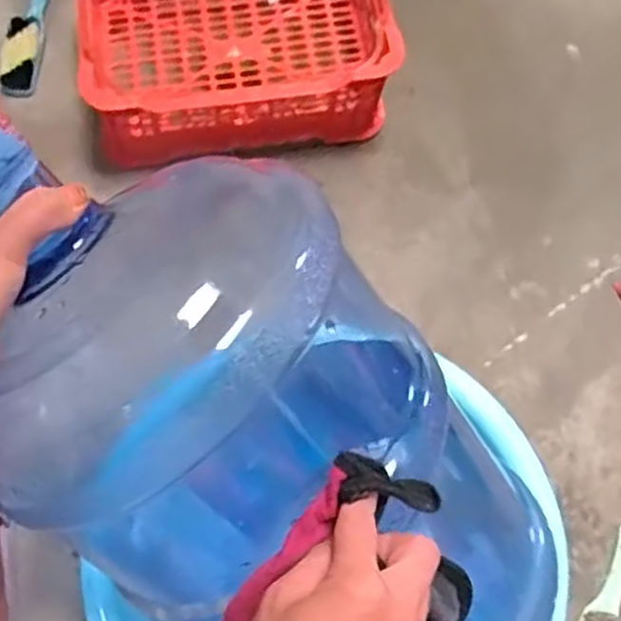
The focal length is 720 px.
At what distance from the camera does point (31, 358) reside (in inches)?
17.48

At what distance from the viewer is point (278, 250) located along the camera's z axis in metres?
0.45

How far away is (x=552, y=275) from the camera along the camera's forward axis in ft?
2.66

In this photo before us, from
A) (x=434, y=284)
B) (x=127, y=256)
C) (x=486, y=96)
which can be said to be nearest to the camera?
(x=127, y=256)

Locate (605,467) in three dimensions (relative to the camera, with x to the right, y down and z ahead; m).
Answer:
(0.284, 0.156, 0.726)

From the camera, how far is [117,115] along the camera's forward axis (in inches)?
29.33

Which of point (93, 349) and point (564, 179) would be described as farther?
point (564, 179)

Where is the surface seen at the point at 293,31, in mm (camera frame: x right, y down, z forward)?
(-24, -316, 869)

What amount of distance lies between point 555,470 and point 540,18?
1.823ft

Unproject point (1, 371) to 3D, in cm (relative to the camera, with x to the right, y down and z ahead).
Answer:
(-19.7, 3.9, 44.0)

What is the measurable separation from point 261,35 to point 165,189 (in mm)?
504

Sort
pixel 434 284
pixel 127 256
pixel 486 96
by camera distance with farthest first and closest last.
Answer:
pixel 486 96 > pixel 434 284 > pixel 127 256

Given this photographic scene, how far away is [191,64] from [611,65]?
1.620ft

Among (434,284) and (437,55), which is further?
(437,55)

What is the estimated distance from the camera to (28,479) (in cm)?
46.8

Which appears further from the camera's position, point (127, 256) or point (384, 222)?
point (384, 222)

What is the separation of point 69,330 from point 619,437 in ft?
1.81

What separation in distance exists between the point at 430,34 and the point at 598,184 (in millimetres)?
267

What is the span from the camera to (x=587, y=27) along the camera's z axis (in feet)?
3.10

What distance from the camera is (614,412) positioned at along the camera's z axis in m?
0.75

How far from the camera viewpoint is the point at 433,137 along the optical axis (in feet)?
2.86

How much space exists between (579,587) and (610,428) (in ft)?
0.52

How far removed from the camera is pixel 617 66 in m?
0.93
